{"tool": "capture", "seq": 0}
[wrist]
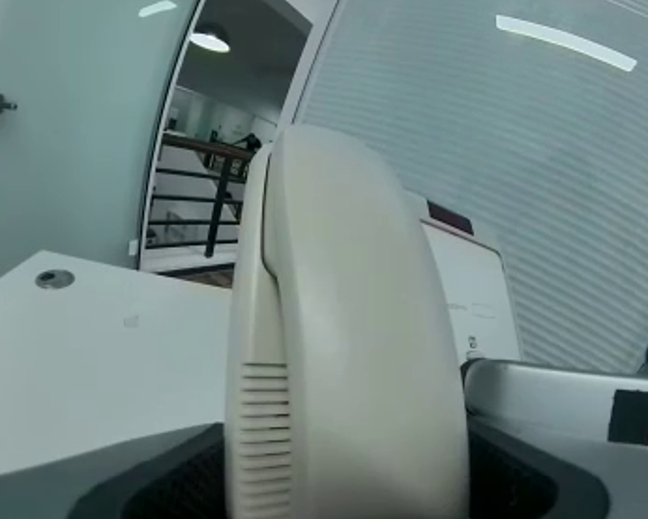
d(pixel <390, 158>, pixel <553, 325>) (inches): 20.2
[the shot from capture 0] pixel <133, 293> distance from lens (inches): 15.4
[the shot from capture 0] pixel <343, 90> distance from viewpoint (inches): 26.8
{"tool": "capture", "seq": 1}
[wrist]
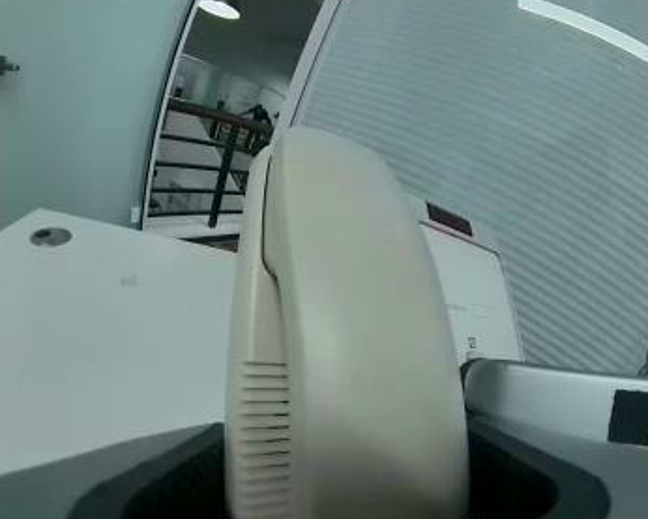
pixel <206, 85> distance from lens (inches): 189.5
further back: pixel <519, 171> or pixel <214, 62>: pixel <214, 62>
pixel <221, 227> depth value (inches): 81.4
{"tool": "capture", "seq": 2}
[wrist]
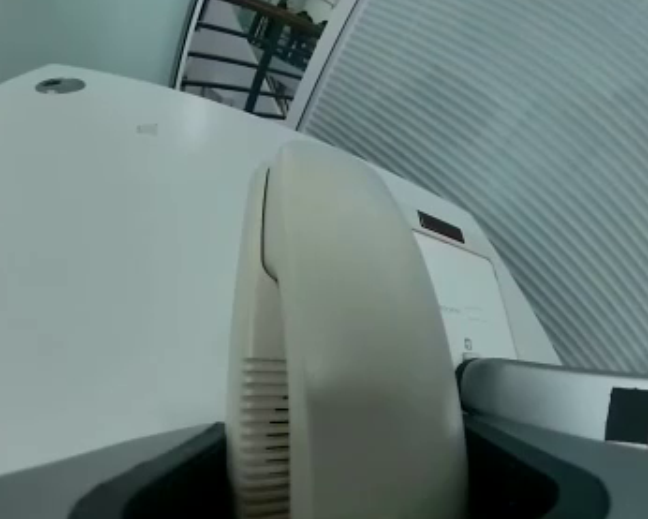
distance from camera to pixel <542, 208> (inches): 17.2
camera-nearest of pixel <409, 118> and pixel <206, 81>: pixel <409, 118>
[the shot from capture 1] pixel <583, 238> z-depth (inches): 16.3
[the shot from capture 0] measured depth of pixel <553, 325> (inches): 18.2
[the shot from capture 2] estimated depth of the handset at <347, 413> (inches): 2.3
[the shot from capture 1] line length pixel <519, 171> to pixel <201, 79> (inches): 236.5
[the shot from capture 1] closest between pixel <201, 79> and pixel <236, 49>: pixel <236, 49>
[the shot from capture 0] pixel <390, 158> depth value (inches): 24.9
